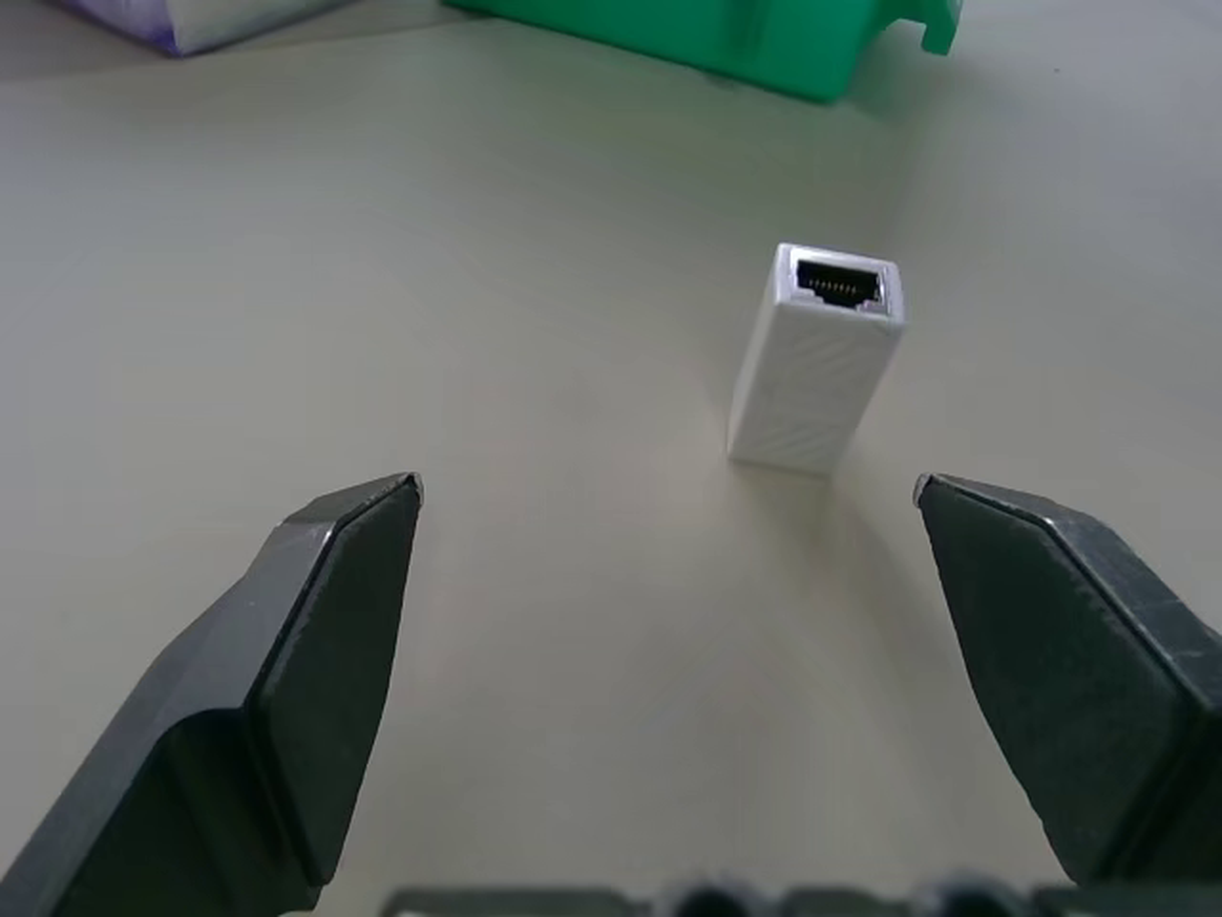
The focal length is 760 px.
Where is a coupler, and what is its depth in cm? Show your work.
Pixel: (818, 360)
Edge pixels: (786, 469), (850, 255)
Size in pixels = sqrt((850 - 786)**2 + (469 - 255)**2) = 223 px
Physical size ~ 3.9 cm
Depth = focal length * physical size / size in pixels = 760 * 3.9 / 223 = 13.3 cm
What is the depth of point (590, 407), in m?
0.145
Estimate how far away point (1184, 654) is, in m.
0.062
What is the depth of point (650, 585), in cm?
12.0
